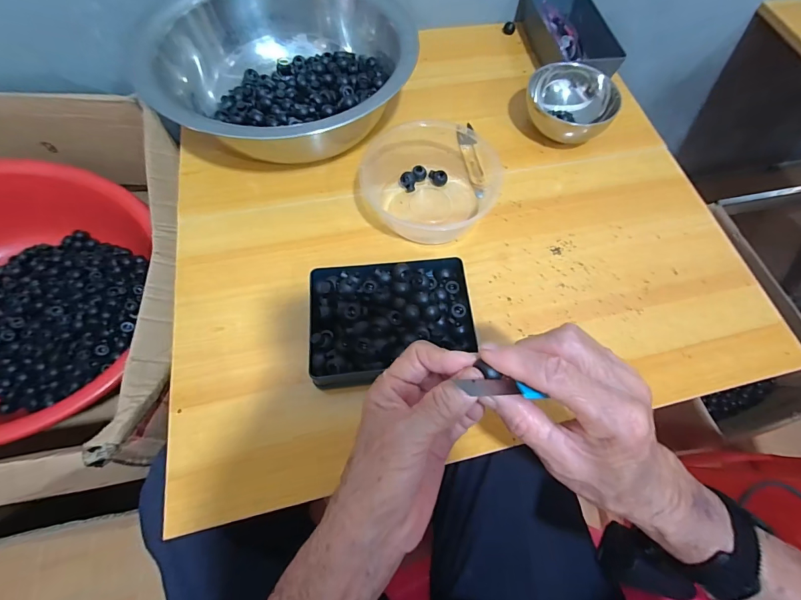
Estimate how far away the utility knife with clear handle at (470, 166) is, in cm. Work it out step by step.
Opposite edges: (463, 125), (481, 199)
True size ~ 9.3 cm
Size in pixels = sqrt((481 - 463)**2 + (199 - 125)**2) = 76 px
Focal length ~ 390 px
Distance = focal length * true size / size in pixels = 390 * 9.3 / 76 = 47.7 cm
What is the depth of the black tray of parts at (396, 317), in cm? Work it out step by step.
Opposite edges: (309, 324), (474, 324)
True size ~ 15.2 cm
Size in pixels = 474 - 309 = 165 px
Distance = focal length * true size / size in pixels = 390 * 15.2 / 165 = 35.9 cm
